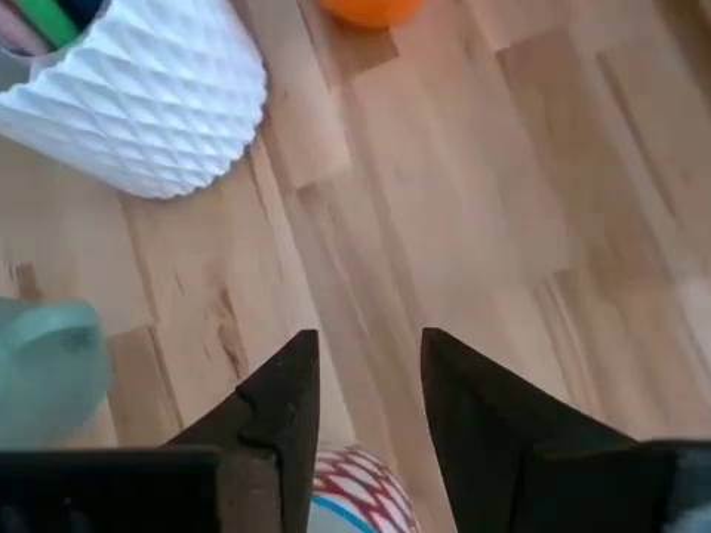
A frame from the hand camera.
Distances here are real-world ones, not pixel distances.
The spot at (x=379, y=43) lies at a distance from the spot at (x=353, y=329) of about 15.9 cm.
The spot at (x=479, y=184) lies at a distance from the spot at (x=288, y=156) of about 10.5 cm.
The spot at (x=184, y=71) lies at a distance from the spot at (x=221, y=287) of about 11.7 cm.
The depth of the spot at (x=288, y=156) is 26.9 cm.
